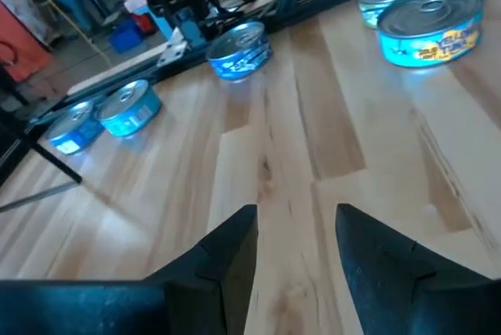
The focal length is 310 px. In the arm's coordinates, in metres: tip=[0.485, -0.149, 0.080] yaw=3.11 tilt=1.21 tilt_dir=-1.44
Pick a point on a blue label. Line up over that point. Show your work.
Blue label: at (424, 52)
Going straight down, the gripper lands at: (355, 312)
Error right in the picture ~ 0.102 m
Error up in the picture ~ 0.186 m
Picture right, in the arm's axes = (cos(yaw), sin(yaw)) = (cos(3.11), sin(3.11)) = (-1.000, 0.032)
Picture up, in the arm's axes = (-sin(yaw), cos(yaw)) = (-0.032, -1.000)
Move = error right * picture right + error up * picture up = 0.102 * (-1.000, 0.032) + 0.186 * (-0.032, -1.000) = (-0.108, -0.183) m
New position = tip + move = (0.485, -0.149) + (-0.108, -0.183) = (0.377, -0.332) m
Length of the move = sqrt((-0.108)**2 + (-0.183)**2) = 0.212 m
Lined up before moving (within 0.02 m)? 0.212 >= 0.02, so no
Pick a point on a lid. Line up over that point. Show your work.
Lid: at (237, 39)
Going straight down, the gripper lands at: (355, 312)
Error right in the picture ~ -0.077 m
Error up in the picture ~ 0.344 m
Picture right, in the arm's axes = (cos(yaw), sin(yaw)) = (cos(3.11), sin(3.11)) = (-1.000, 0.032)
Picture up, in the arm's axes = (-sin(yaw), cos(yaw)) = (-0.032, -1.000)
Move = error right * picture right + error up * picture up = -0.077 * (-1.000, 0.032) + 0.344 * (-0.032, -1.000) = (0.066, -0.346) m
New position = tip + move = (0.485, -0.149) + (0.066, -0.346) = (0.551, -0.495) m
Length of the move = sqrt(0.066**2 + (-0.346)**2) = 0.352 m
Lined up before moving (within 0.02 m)? 0.352 >= 0.02, so no
